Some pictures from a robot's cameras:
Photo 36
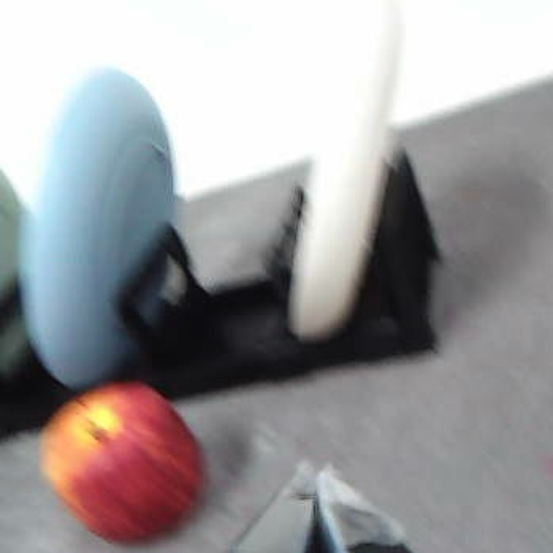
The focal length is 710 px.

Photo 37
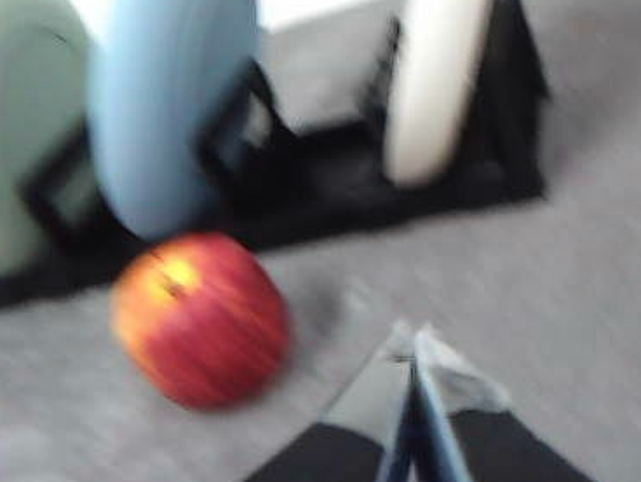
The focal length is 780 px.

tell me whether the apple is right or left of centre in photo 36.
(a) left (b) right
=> a
